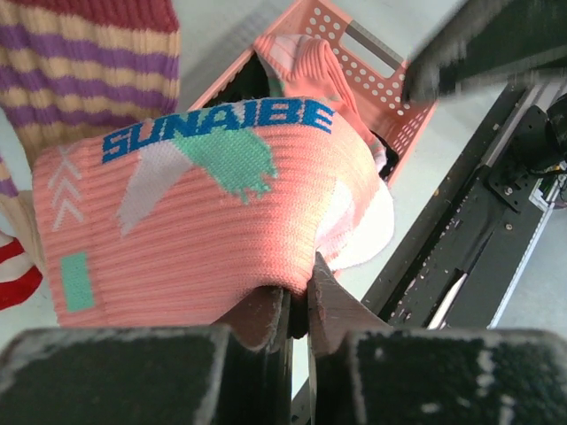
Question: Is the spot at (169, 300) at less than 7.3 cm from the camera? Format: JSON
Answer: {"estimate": false}

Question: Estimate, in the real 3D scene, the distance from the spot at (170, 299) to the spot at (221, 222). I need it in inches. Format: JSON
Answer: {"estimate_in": 1.3}

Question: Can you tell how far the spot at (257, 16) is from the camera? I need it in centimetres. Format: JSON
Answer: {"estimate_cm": 52.4}

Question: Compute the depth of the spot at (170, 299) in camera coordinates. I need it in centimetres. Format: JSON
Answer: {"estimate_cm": 12.9}

